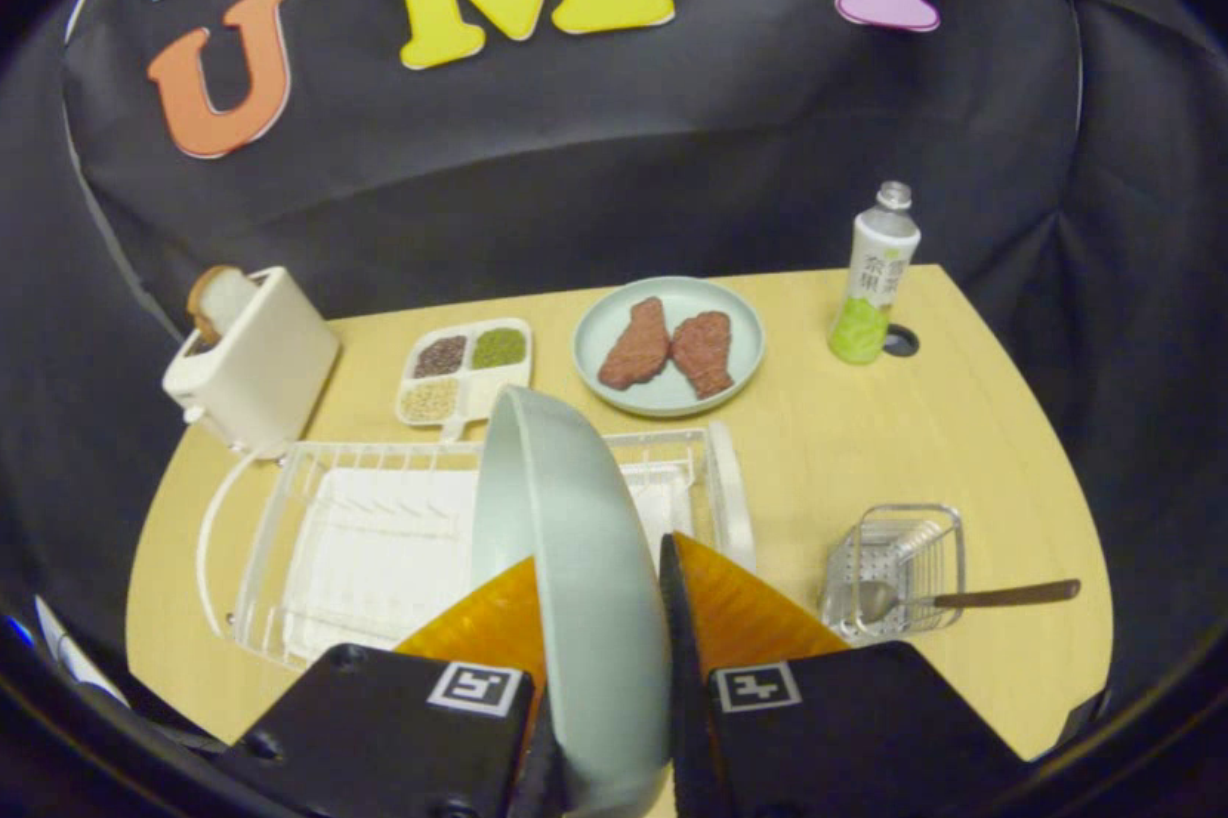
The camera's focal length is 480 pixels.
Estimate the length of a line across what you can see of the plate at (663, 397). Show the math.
Physical size ≈ 20.4 cm
Edges: (573, 346), (762, 346)
Size in pixels = 762 − 573 = 189 px
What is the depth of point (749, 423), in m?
0.427
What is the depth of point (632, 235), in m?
0.656
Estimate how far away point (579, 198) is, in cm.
60.9
